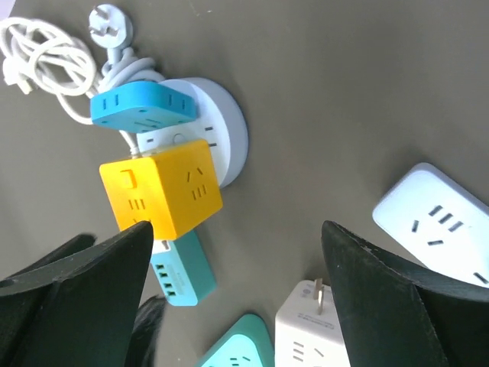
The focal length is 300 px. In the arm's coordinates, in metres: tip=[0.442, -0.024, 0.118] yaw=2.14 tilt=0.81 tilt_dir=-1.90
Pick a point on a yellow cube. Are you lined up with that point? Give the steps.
Yellow cube: at (166, 187)
Spot straight below the gripper: (309, 183)
Offset right in the image ≈ -0.066 m
Offset up in the image ≈ 0.006 m
Image right, in the arm's axes = (cos(yaw), sin(yaw)) = (cos(2.14), sin(2.14)) = (-0.539, 0.842)
Image up, in the arm's axes = (-sin(yaw), cos(yaw)) = (-0.842, -0.539)
Move = offset right * image right + offset up * image up = -0.066 * (-0.539, 0.842) + 0.006 * (-0.842, -0.539) = (0.031, -0.059) m
New position = tip + move = (0.442, -0.024) + (0.031, -0.059) = (0.473, -0.083) m
Length of the move = sqrt(0.031^2 + (-0.059)^2) = 0.067 m
Lined up (within 0.02 m)? 0.067 >= 0.02, so no
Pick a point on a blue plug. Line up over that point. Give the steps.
Blue plug: at (134, 107)
Spot straight below the gripper: (309, 183)
Offset right in the image ≈ -0.085 m
Offset up in the image ≈ 0.057 m
Image right, in the arm's axes = (cos(yaw), sin(yaw)) = (cos(2.14), sin(2.14)) = (-0.539, 0.842)
Image up, in the arm's axes = (-sin(yaw), cos(yaw)) = (-0.842, -0.539)
Move = offset right * image right + offset up * image up = -0.085 * (-0.539, 0.842) + 0.057 * (-0.842, -0.539) = (-0.002, -0.102) m
New position = tip + move = (0.442, -0.024) + (-0.002, -0.102) = (0.440, -0.126) m
Length of the move = sqrt((-0.002)^2 + (-0.102)^2) = 0.102 m
Already lined up (within 0.02 m)? 0.102 >= 0.02, so no
